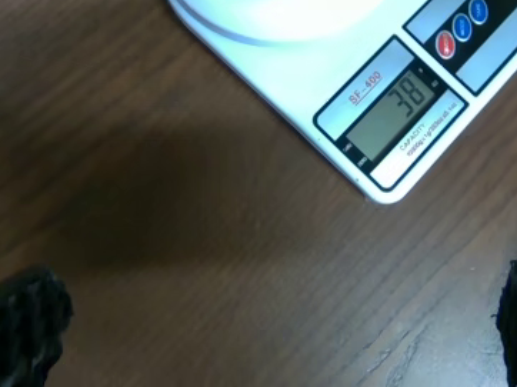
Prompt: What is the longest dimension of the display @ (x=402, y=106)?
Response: approx. 5.2 cm

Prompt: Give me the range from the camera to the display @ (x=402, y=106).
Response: approx. 24.6 cm

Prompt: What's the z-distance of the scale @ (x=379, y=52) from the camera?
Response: approx. 25.2 cm

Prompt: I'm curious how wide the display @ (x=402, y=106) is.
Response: approx. 2.0 cm

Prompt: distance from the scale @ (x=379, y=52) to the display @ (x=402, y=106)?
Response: approx. 3.2 cm

